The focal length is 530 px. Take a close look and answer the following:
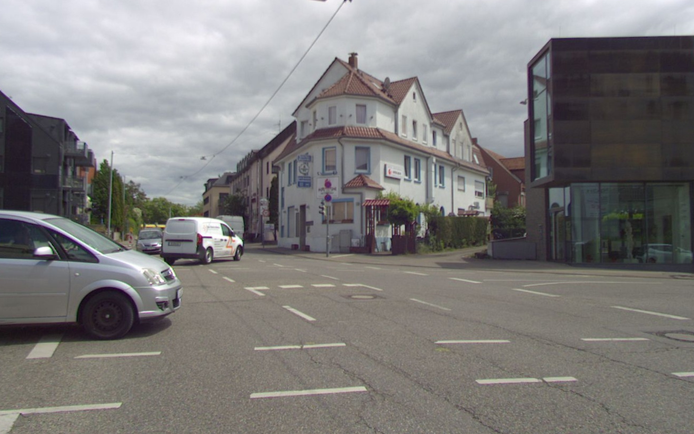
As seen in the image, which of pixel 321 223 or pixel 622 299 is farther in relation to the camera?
pixel 321 223

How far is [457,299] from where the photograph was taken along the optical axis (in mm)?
10398

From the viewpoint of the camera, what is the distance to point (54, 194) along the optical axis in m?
40.5

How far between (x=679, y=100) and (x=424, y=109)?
20840 mm

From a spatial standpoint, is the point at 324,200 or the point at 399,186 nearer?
the point at 324,200

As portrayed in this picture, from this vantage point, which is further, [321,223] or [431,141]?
[431,141]

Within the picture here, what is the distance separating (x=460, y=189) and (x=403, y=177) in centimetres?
1152

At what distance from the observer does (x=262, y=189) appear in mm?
62273

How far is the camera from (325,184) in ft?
115

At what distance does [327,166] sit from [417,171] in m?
8.46

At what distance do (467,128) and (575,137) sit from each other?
27100mm

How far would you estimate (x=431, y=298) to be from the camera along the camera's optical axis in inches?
414

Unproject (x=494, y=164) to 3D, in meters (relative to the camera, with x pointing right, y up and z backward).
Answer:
(18.16, 6.29, -65.31)

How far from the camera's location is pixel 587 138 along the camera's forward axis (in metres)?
22.9

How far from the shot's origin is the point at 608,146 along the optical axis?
2292 centimetres

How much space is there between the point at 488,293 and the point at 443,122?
124 feet

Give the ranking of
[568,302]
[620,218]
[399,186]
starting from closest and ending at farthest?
1. [568,302]
2. [399,186]
3. [620,218]

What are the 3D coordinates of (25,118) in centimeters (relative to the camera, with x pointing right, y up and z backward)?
(-2462, 732, -4008)

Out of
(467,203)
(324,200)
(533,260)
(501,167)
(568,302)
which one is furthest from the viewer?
(501,167)

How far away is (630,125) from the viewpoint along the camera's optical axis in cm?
2281

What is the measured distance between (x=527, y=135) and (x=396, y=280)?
17814 millimetres

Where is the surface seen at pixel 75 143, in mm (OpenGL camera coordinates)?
(-25530, 6720, -49280)

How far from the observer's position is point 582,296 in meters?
11.3
